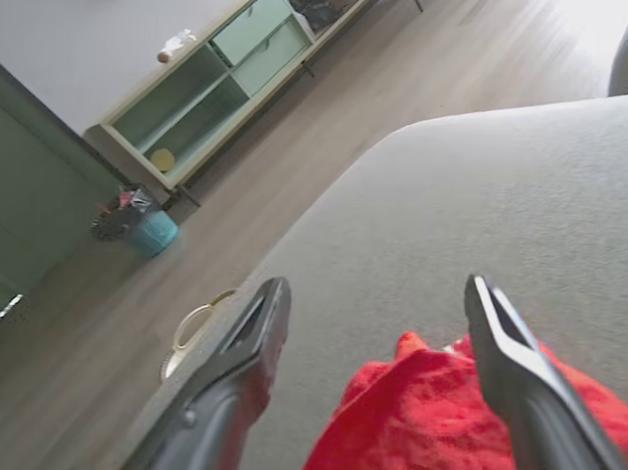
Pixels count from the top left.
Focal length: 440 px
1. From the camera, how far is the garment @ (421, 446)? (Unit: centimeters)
15.8
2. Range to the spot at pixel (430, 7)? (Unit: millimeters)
2047
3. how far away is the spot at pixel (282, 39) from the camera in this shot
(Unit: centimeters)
213.3
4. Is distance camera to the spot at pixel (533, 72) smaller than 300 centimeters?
yep
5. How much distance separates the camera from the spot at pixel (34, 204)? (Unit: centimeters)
292.0
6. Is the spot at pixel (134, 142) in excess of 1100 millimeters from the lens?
yep
